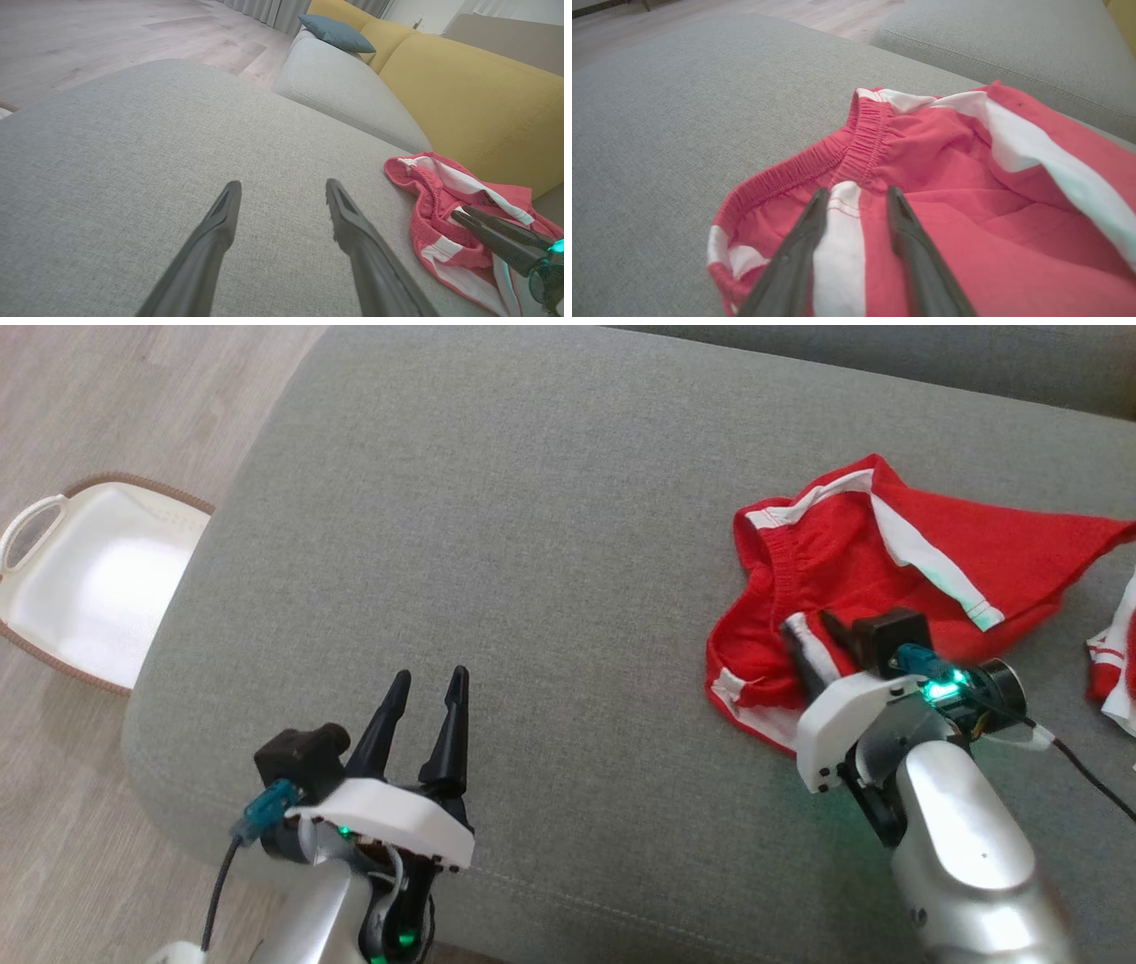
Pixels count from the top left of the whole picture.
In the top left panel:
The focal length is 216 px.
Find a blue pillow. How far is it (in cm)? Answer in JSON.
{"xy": [337, 33], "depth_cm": 147.3}
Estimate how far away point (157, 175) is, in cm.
18.8
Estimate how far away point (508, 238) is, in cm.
20.7
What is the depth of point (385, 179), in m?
0.313
